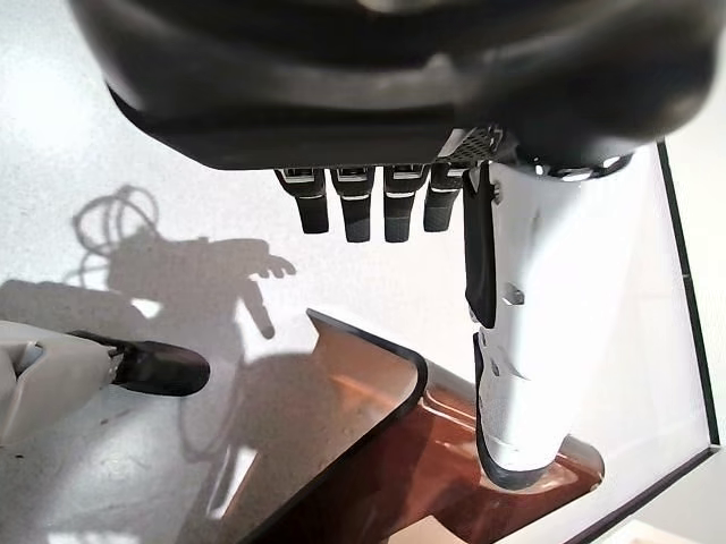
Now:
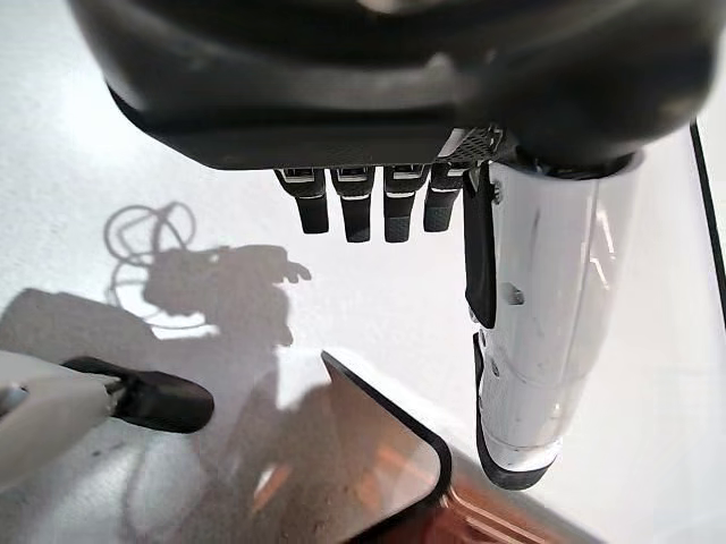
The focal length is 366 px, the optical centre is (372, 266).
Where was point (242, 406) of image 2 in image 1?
[237, 365]
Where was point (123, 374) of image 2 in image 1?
[119, 344]
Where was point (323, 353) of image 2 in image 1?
[308, 309]
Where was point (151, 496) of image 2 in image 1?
[162, 454]
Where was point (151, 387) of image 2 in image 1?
[148, 353]
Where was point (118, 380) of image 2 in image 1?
[115, 348]
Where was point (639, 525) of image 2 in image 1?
[609, 435]
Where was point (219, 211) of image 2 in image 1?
[188, 182]
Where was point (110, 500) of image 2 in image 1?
[124, 461]
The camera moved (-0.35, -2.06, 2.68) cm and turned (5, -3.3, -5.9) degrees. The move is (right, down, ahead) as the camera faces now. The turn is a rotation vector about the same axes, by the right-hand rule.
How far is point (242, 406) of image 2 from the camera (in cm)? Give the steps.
In image 1: (237, 365)
Lens distortion: small
Without the rotation = (237, 365) rotated by (-5, 3.3, 5.9) degrees = (246, 384)
Parallax in y = 384 − 406 = -22 px
Pixels from centre = 384 − 266 = 118 px
Depth = (focal length × move down − pixels from centre × move ahead) / parallax = (366 × (-2.06) − 118 × 2.68) / (-22) = (-753.96 − 316.24) / (-22) = -1070.2 / (-22) = 48.6 cm
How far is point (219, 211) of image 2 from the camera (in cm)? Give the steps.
In image 1: (188, 182)
Lens distortion: small
Without the rotation = (188, 182) rotated by (-5, 3.3, 5.9) degrees = (224, 200)
Parallax in y = 200 − 211 = -11 px
Pixels from centre = 200 − 266 = -66 px
Depth = (focal length × move down − pixels from centre × move ahead) / parallax = (366 × (-2.06) − (-66) × 2.68) / (-11) = (-753.96 − (-176.88)) / (-11) = -577.08 / (-11) = 52.5 cm
